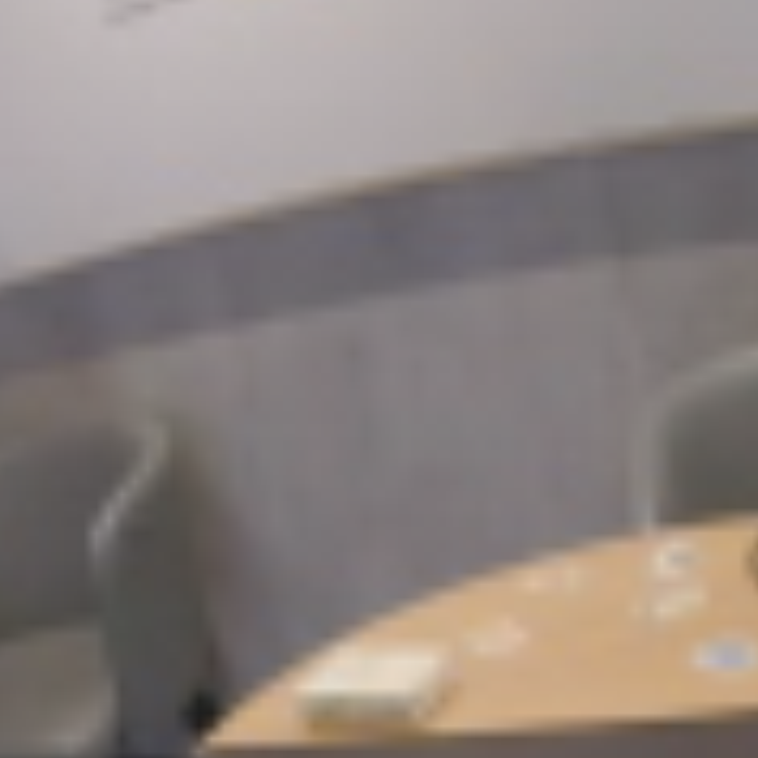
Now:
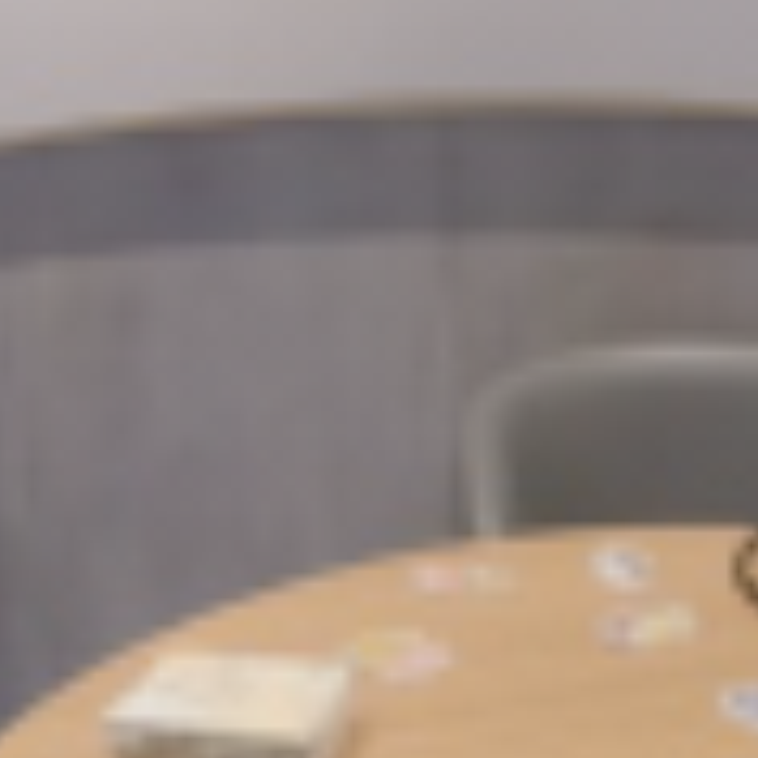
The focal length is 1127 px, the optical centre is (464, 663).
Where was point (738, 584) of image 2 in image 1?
[750, 565]
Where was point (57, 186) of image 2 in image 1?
[276, 254]
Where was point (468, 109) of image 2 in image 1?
[617, 145]
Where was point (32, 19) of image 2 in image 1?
[224, 114]
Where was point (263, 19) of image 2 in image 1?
[425, 90]
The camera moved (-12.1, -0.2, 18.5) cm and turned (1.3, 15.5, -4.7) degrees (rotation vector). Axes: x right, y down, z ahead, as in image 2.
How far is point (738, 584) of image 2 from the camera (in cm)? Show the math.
Match in image 1: (750, 565)
Lens distortion: small
With the camera's turn undone = (750, 565) rotated by (-1.3, -15.5, 4.7) degrees = (445, 604)
Parallax in x = 445 - 738 = -293 px
Pixels from centre = 445 - 464 = -19 px
Depth = (focal length · move right - pixels from centre · move ahead) / parallax = (1127 · (-12.1) - (-19) · 18.5) / (-293) = (-13636.7 - (-351.5)) / (-293) = -13285.2 / (-293) = 45.3 cm
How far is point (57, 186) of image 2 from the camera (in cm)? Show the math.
Match in image 1: (276, 254)
Lens distortion: too large to triangulate
Depth by eye ≈ 127.2 cm
